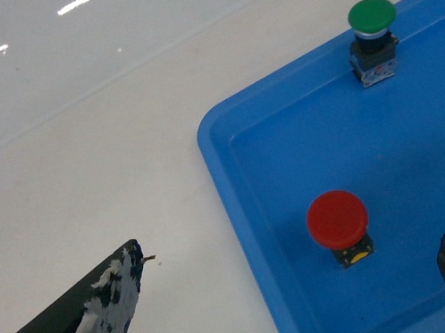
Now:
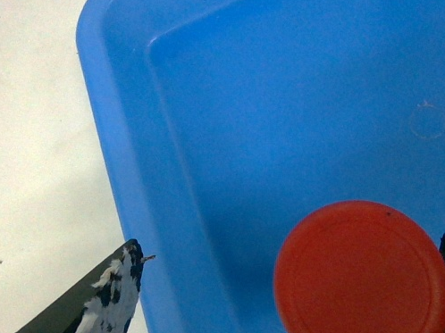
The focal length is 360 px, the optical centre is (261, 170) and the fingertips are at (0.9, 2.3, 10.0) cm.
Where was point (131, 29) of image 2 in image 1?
[222, 133]
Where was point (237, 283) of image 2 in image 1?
[295, 260]
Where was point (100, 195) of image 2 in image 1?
[215, 221]
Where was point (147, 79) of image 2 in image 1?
[232, 158]
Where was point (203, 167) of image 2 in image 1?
[267, 200]
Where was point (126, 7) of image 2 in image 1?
[220, 123]
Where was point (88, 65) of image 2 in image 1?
[206, 153]
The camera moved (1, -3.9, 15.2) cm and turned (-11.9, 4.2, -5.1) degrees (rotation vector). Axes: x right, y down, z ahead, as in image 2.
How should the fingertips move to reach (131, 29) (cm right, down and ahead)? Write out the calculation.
In image 1: (222, 133)
Lens distortion: small
Corrected for the turn = (222, 133) rotated by (11.9, -4.2, 5.1) degrees = (200, 49)
Parallax in x = 200 - 131 = 69 px
Pixels from centre = 200 - 261 = -61 px
Depth = (focal length * move right - pixels from centre * move ahead) / parallax = (360 * 1 - (-61) * 15.2) / 69 = (360 - (-927.2)) / 69 = 1287.2 / 69 = 18.7 cm
Right of the camera = (x - centre x) * depth / focal length = (131 - 261) * 18.7 / 360 = -6.8 cm
Down from the camera = (y - centre y) * depth / focal length = (29 - 170) * 18.7 / 360 = -7.3 cm
Offset = (right, down, depth) - fingertips = (-6.8, -7.3, 18.7) - (0.9, 2.3, 10.0) = (-7.7, -9.6, 8.7) cm
Between the fingers? no
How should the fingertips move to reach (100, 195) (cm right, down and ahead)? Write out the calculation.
In image 1: (215, 221)
Lens distortion: small
Corrected for the turn = (215, 221) rotated by (11.9, -4.2, 5.1) degrees = (187, 141)
Parallax in x = 187 - 100 = 87 px
Pixels from centre = 187 - 261 = -74 px
Depth = (focal length * move right - pixels from centre * move ahead) / parallax = (360 * 1 - (-74) * 15.2) / 87 = (360 - (-1124.8)) / 87 = 1484.8 / 87 = 17.1 cm
Right of the camera = (x - centre x) * depth / focal length = (100 - 261) * 17.1 / 360 = -7.6 cm
Down from the camera = (y - centre y) * depth / focal length = (195 - 170) * 17.1 / 360 = 1.2 cm
Offset = (right, down, depth) - fingertips = (-7.6, 1.2, 17.1) - (0.9, 2.3, 10.0) = (-8.5, -1.1, 7.1) cm
Between the fingers? no
